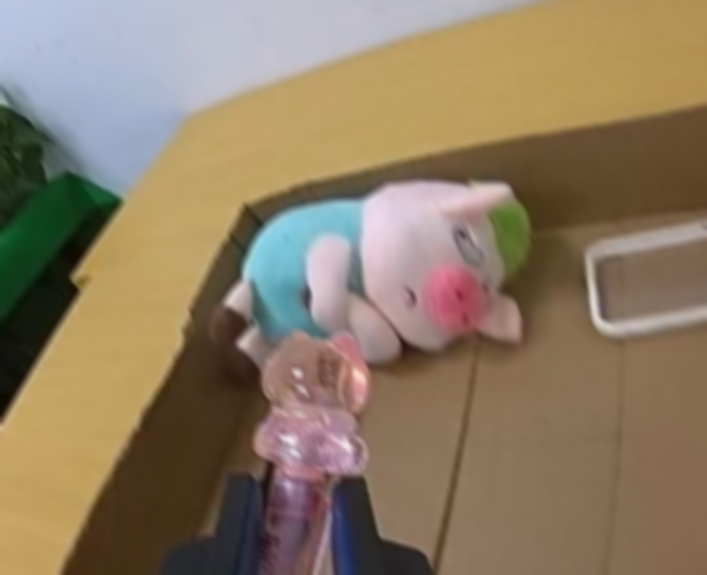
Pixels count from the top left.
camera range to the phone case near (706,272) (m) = 0.34
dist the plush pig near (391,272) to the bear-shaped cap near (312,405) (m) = 0.24
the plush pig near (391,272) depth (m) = 0.36
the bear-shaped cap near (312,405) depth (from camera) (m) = 0.12
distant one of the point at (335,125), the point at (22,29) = point at (22,29)
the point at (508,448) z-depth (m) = 0.33
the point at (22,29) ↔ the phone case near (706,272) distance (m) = 1.12
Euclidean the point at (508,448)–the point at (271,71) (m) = 0.77
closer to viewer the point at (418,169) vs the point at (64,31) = point at (418,169)
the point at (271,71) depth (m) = 0.94
